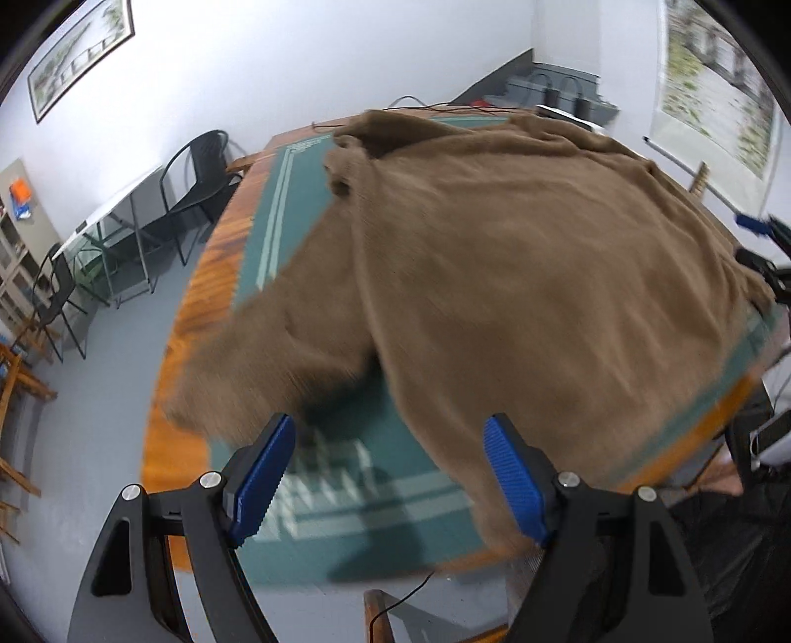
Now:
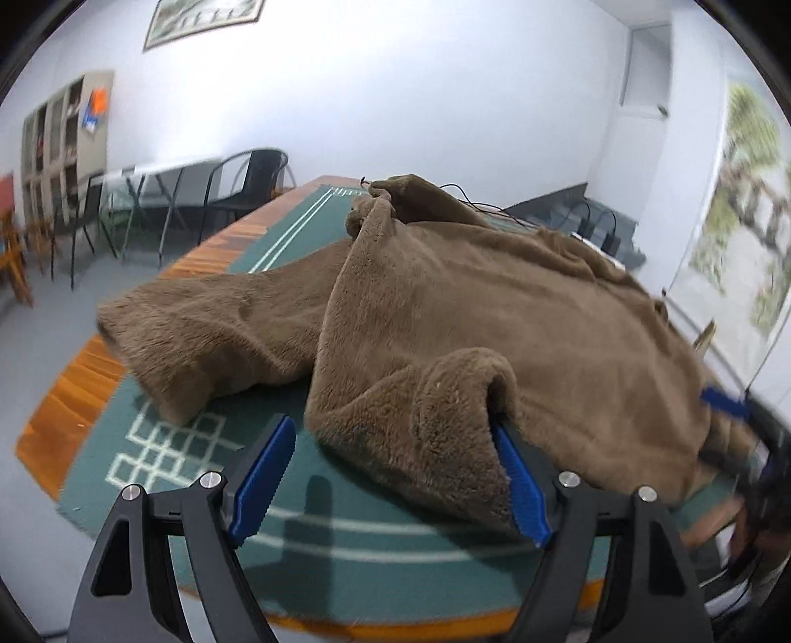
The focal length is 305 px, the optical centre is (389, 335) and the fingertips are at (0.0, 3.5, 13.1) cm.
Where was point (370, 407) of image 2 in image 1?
[445, 373]
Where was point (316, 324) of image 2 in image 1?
[357, 310]
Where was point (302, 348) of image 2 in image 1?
[359, 340]
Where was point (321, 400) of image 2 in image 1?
[403, 386]
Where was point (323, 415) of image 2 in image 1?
[410, 399]
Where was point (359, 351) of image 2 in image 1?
[412, 322]
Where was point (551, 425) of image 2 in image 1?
[599, 330]
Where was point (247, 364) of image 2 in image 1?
[327, 385]
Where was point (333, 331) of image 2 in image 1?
[383, 314]
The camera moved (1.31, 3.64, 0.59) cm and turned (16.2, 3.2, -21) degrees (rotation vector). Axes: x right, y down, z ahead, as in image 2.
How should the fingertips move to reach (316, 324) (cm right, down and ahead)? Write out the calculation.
Match in image 1: (357, 310)
Lens distortion: small
Corrected for the turn = (357, 310) rotated by (-16.2, -3.2, 21) degrees = (335, 382)
Parallax in y = 382 - 324 = 58 px
Pixels from centre = 382 - 335 = 47 px
Depth = (focal length · move down - pixels from centre · move ahead) / parallax = (305 · 3.64 - 47 · 0.59) / 58 = (1110.2 - 27.73) / 58 = 1082.47 / 58 = 18.7 cm
Right of the camera = (x - centre x) · depth / focal length = (316 - 389) · 18.7 / 305 = -4.5 cm
Down from the camera = (y - centre y) · depth / focal length = (324 - 335) · 18.7 / 305 = -0.7 cm
From the fingertips = (right, down, depth) - fingertips = (-4.5, -0.7, 18.7) - (0.0, 3.5, 13.1) = (-4.5, -4.2, 5.6) cm
Between the fingers? no
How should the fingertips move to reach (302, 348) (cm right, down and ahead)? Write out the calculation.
Match in image 1: (359, 340)
Lens distortion: small
Corrected for the turn = (359, 340) rotated by (-16.2, -3.2, 21) degrees = (324, 412)
Parallax in y = 412 - 348 = 64 px
Pixels from centre = 412 - 335 = 77 px
Depth = (focal length · move down - pixels from centre · move ahead) / parallax = (305 · 3.64 - 77 · 0.59) / 64 = (1110.2 - 45.43) / 64 = 1064.77 / 64 = 16.6 cm
Right of the camera ≈ -4.9 cm
Down from the camera ≈ 0.7 cm
From the fingertips = (right, down, depth) - fingertips = (-4.9, 0.7, 16.6) - (0.0, 3.5, 13.1) = (-4.9, -2.8, 3.5) cm
Between the fingers? no
